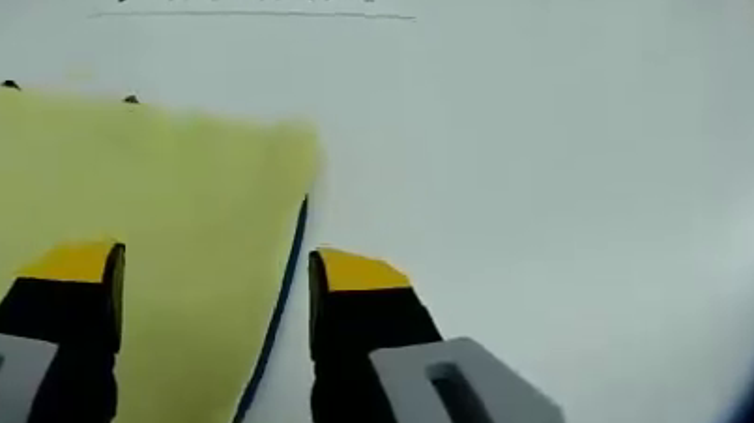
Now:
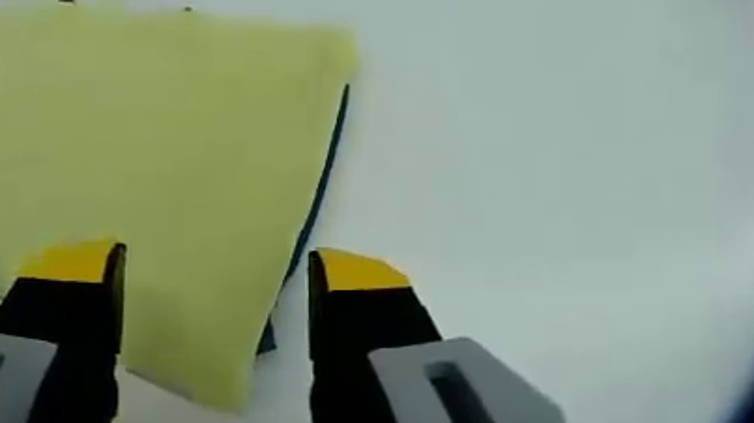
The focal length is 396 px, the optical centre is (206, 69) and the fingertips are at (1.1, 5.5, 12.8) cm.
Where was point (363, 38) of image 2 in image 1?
[327, 122]
